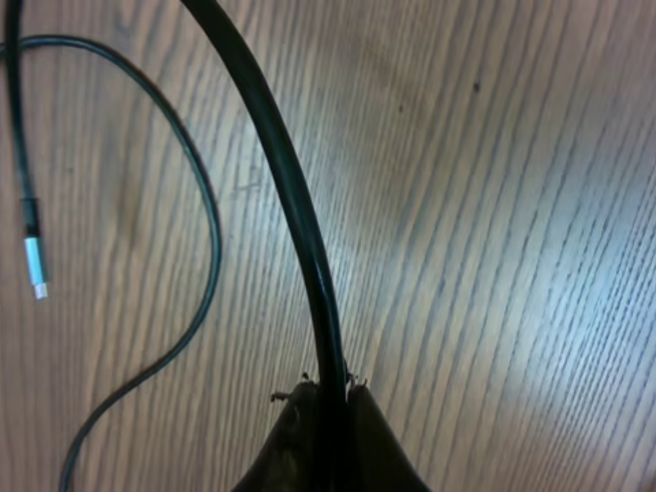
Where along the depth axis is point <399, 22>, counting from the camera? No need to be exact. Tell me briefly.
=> Seen from the camera, point <399, 22> lies at a depth of 8 inches.
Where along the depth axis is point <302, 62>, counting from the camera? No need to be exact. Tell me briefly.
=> Seen from the camera, point <302, 62> lies at a depth of 9 inches.
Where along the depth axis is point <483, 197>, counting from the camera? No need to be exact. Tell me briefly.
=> Seen from the camera, point <483, 197> lies at a depth of 9 inches.
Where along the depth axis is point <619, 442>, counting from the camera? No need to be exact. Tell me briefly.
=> Seen from the camera, point <619, 442> lies at a depth of 10 inches.
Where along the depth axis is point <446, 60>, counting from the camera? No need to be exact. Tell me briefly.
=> Seen from the camera, point <446, 60> lies at a depth of 8 inches.
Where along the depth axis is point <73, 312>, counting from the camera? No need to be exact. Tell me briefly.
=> Seen from the camera, point <73, 312> lies at a depth of 10 inches.
